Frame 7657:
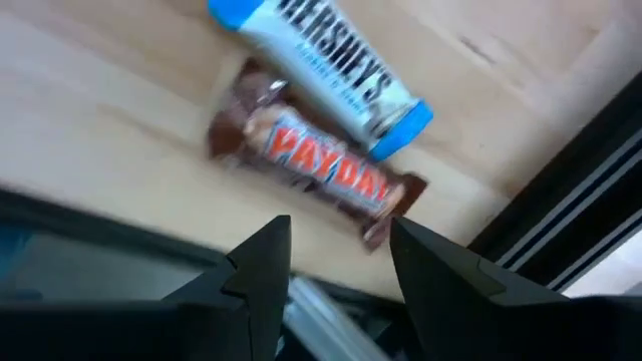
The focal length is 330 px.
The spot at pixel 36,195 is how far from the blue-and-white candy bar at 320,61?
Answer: around 13.4 centimetres
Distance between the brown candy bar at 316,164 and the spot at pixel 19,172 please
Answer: around 12.2 centimetres
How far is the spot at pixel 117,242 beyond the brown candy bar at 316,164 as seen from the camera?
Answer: around 2.4 centimetres
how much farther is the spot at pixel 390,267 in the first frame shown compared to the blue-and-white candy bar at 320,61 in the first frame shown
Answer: around 8.3 centimetres
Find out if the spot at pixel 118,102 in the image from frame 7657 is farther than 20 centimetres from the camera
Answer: no
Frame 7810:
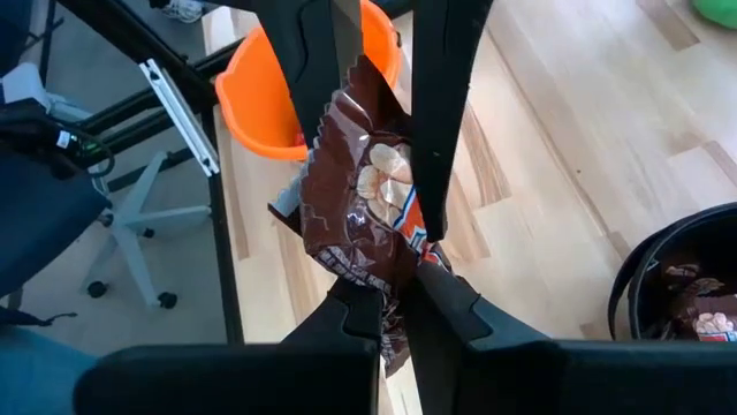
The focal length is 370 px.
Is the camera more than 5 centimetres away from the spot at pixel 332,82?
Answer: yes
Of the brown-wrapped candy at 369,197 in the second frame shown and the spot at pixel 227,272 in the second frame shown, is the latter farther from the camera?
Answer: yes
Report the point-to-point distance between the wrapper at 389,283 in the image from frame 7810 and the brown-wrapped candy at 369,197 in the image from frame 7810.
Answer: around 2.0 centimetres
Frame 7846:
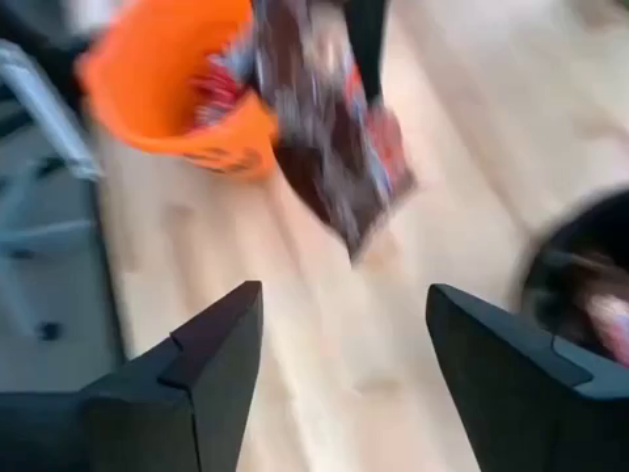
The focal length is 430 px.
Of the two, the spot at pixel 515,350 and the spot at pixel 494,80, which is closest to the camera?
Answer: the spot at pixel 515,350
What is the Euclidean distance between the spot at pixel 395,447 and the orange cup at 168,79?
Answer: around 37.7 centimetres
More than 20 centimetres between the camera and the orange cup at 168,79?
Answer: yes
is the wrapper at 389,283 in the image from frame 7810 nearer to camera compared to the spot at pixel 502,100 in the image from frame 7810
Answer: yes
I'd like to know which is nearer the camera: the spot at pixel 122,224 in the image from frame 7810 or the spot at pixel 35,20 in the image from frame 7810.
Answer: the spot at pixel 122,224 in the image from frame 7810
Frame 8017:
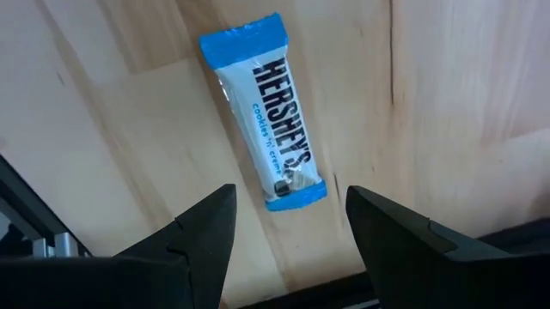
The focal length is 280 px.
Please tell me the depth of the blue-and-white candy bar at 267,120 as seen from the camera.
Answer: around 12.1 centimetres
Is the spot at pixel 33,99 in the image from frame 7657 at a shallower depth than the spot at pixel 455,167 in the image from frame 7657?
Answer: yes
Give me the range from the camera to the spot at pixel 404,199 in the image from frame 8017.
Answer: around 17.0 centimetres
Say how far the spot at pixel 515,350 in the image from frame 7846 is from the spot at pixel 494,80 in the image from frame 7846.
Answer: around 39.1 centimetres
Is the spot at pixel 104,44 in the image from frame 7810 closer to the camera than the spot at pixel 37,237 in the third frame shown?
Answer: no
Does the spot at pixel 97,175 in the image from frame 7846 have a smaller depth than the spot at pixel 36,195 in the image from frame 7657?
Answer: no
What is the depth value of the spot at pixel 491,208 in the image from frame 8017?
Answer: around 18.4 centimetres
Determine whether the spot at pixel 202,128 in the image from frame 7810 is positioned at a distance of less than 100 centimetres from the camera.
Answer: yes
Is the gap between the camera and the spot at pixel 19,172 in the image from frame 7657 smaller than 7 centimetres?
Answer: no
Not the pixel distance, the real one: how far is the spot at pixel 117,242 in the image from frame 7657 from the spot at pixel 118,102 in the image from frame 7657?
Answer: around 7.2 centimetres
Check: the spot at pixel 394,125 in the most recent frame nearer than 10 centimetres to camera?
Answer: no
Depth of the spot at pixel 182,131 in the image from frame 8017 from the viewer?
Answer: around 12.9 centimetres
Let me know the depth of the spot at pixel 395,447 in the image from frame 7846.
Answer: around 33.6 centimetres
